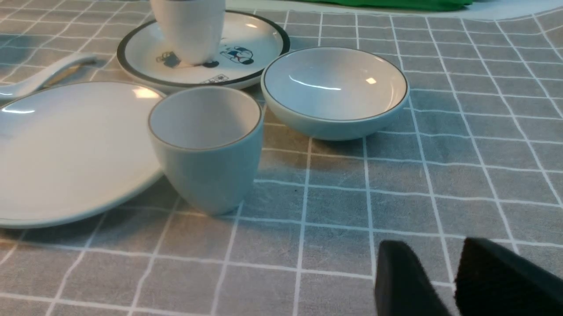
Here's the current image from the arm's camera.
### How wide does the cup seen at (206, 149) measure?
approximately 0.066 m

